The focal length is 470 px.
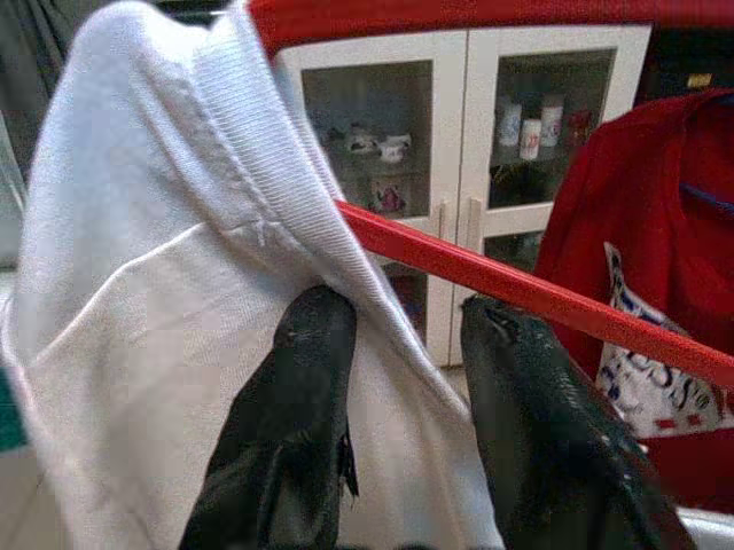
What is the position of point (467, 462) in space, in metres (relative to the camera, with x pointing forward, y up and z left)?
(0.104, -0.042, -0.021)

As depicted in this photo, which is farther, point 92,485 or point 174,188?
point 92,485

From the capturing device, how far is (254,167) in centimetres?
7.8

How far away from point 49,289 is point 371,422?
7.8cm

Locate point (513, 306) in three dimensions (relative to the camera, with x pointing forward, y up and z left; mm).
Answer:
(90, -6, -27)

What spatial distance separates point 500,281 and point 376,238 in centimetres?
2.7

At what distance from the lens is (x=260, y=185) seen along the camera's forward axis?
0.080m

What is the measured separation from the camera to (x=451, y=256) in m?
0.091

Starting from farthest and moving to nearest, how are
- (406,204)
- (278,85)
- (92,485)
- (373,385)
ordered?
(406,204) → (92,485) → (373,385) → (278,85)

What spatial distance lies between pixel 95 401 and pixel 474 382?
9.4 cm

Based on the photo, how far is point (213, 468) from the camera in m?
0.061

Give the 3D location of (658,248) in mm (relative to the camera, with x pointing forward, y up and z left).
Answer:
(419, 25, -259)

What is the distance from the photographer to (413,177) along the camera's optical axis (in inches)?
38.64

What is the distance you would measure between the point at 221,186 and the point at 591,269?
45.9cm

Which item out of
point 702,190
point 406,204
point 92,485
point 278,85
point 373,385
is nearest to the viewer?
point 278,85

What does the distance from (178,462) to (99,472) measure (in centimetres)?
2.5

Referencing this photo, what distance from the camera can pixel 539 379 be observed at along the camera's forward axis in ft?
0.218

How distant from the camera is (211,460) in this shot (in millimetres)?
63

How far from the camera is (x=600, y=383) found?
49.8cm

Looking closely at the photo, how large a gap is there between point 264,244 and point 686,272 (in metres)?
0.450

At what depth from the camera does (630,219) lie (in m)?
0.428

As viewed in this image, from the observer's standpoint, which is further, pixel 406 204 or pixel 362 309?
pixel 406 204

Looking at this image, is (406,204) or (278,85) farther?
(406,204)
